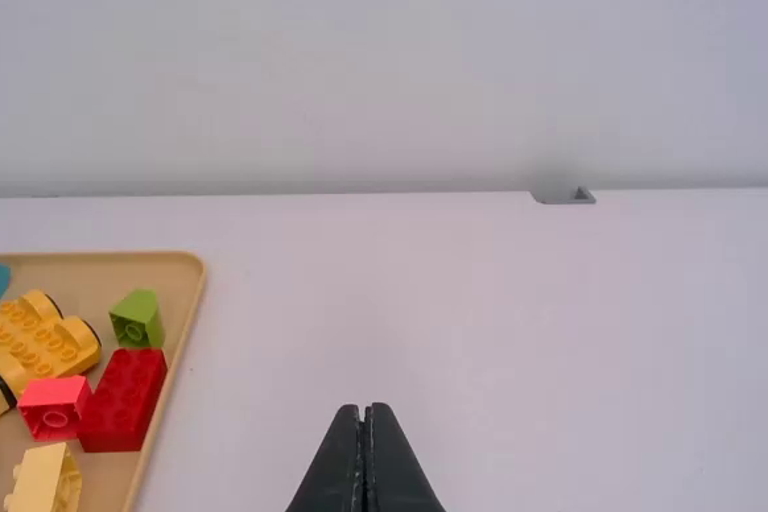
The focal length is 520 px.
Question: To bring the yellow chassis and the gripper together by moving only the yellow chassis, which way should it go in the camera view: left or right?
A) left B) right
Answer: B

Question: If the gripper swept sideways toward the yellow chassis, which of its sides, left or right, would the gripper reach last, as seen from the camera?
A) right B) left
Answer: B

